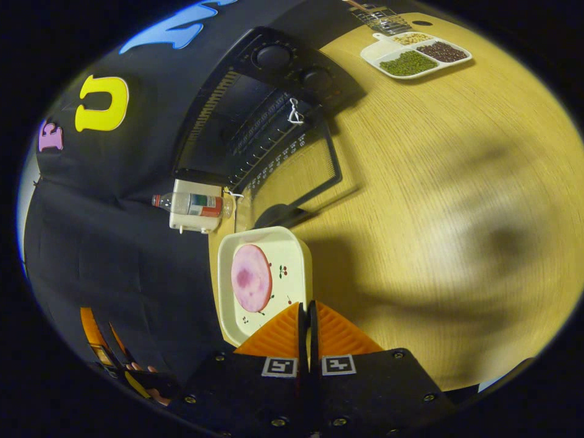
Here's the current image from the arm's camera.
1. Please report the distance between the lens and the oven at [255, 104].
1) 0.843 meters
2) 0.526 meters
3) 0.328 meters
3) 0.328 meters
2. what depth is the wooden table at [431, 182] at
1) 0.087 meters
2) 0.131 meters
2) 0.131 meters
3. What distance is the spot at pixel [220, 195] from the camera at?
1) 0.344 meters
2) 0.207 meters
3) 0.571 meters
3) 0.571 meters
